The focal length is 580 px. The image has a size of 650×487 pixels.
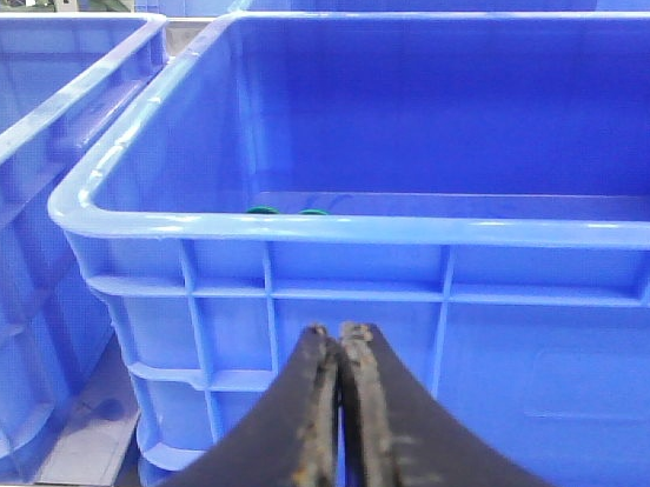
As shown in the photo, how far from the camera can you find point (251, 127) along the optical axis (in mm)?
496

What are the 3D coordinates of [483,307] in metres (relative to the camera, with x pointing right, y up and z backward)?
(0.058, -0.024, -0.213)

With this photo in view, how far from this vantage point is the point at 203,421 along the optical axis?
0.857ft

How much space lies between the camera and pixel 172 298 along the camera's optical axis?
8.65 inches

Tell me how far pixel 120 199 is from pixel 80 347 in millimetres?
123

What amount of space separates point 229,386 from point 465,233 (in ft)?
0.38

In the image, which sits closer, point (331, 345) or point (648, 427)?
point (331, 345)

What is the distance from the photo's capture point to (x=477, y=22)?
17.31 inches

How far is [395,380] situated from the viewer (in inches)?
3.50

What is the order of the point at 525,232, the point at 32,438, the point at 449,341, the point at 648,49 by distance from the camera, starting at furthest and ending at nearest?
the point at 648,49, the point at 32,438, the point at 449,341, the point at 525,232

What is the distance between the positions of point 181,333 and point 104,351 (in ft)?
0.47

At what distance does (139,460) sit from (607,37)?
0.43 meters

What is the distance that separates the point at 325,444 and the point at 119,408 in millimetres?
271

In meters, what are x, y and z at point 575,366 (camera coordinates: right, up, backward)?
(0.099, -0.048, -0.229)

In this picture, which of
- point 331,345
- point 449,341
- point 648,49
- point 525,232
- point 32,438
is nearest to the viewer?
point 331,345

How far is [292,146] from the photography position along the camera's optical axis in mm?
508

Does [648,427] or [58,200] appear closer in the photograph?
[58,200]

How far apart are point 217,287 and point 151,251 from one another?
0.03 metres

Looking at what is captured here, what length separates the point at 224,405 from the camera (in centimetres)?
25.1

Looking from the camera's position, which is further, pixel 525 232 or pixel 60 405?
pixel 60 405

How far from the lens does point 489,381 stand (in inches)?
9.30

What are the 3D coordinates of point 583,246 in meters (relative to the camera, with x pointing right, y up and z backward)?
(0.085, -0.001, -0.190)

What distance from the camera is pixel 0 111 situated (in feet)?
1.57
